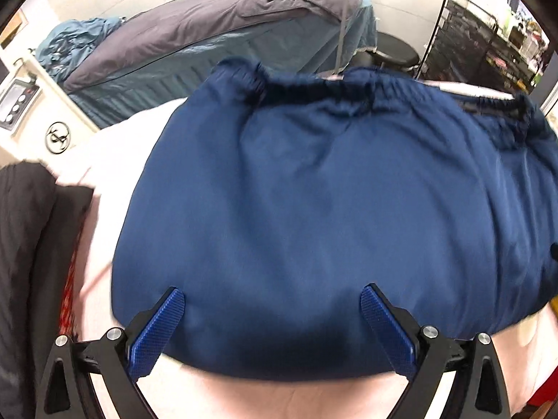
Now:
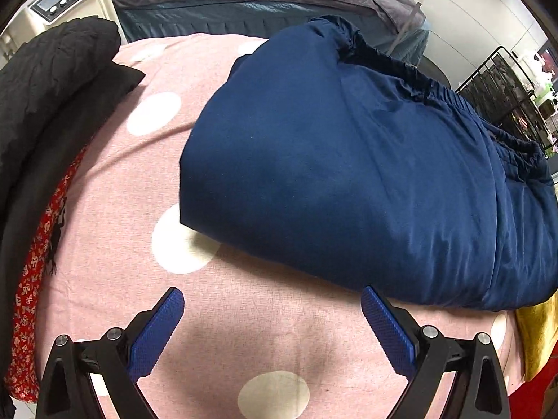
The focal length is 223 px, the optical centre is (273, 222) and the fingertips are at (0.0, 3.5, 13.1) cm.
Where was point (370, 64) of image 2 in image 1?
[287, 99]
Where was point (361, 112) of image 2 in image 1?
[272, 183]
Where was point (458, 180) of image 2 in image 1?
[427, 212]
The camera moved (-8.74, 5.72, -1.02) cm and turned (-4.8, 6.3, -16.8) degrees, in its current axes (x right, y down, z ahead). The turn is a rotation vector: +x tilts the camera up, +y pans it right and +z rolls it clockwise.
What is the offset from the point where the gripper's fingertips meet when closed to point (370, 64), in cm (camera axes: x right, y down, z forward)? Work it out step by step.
In image 1: (287, 99)
Lens distortion: too large to triangulate
Estimated depth ≈ 20.2 cm
Right of the camera ≈ 11.7 cm
Down from the camera ≈ -19.2 cm
Offset = (right, down, depth) - fingertips = (11.7, -19.2, 20.2) - (0.0, 3.5, 13.1) = (11.7, -22.7, 7.1) cm
Would the fingertips close on that exact spot? no
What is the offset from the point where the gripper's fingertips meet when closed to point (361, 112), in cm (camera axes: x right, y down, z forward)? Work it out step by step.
In image 1: (272, 183)
Lens distortion: too large to triangulate
Estimated depth ≈ 17.9 cm
Right of the camera ≈ 8.1 cm
Down from the camera ≈ -10.3 cm
Offset = (right, down, depth) - fingertips = (8.1, -10.3, 17.9) - (0.0, 3.5, 13.1) = (8.1, -13.8, 4.8) cm
Would the fingertips close on that exact spot? no
